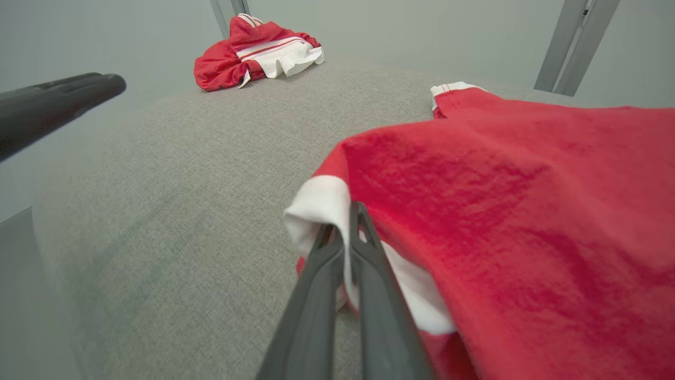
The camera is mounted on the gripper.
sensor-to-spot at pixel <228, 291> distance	0.160 m
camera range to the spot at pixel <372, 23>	0.698 m
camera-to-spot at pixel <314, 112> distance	0.293 m
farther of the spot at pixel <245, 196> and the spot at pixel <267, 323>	the spot at pixel <245, 196>
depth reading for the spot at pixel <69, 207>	0.255 m
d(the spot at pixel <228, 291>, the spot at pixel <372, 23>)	0.761 m
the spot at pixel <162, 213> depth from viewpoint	0.218 m
